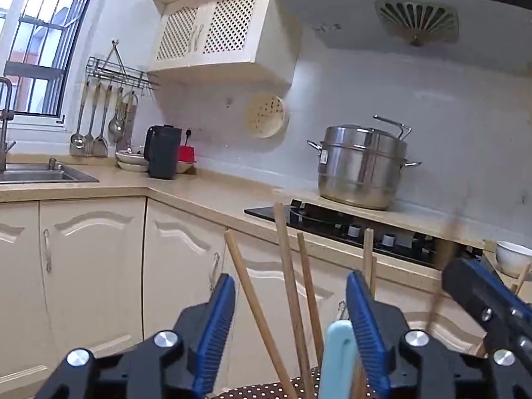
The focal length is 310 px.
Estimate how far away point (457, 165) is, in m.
1.069
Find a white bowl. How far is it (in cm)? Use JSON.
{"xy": [516, 256], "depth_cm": 65.8}
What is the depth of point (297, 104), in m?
1.387
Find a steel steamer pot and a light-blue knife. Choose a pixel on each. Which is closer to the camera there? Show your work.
Steel steamer pot: pixel (358, 167), depth ≈ 90.4 cm
Light-blue knife: pixel (336, 383), depth ≈ 16.9 cm
Depths: 16.9 < 90.4
Closer to the camera: light-blue knife
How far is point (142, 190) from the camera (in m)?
1.024
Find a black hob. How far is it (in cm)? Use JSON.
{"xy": [336, 222], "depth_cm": 91.5}
